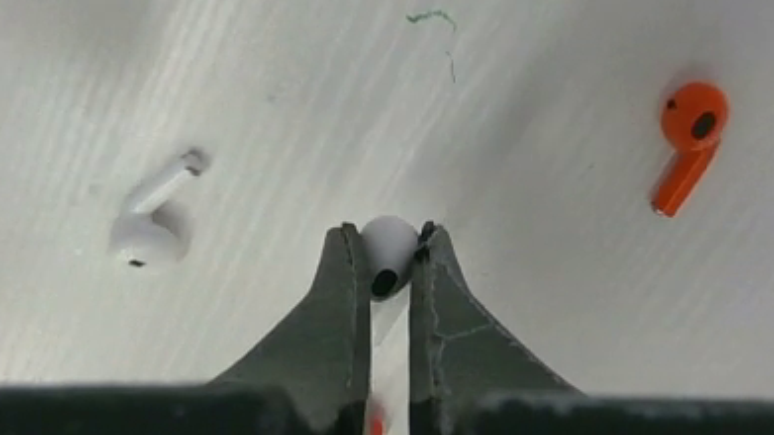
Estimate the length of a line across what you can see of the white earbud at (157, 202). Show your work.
Actual size ≈ 2.5 cm
Opposite edges: (141, 268), (167, 164)
Size in pixels = √((167 - 141)² + (268 - 164)²) = 107 px
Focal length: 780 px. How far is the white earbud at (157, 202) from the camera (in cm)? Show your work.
Depth = focal length · actual size / size in pixels = 780 · 2.5 / 107 = 18.2 cm
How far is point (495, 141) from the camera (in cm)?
17.8
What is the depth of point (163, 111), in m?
0.18
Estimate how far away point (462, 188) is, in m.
0.18
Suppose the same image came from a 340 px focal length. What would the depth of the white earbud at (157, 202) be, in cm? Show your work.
Depth = focal length · actual size / size in pixels = 340 · 2.5 / 107 = 7.9 cm
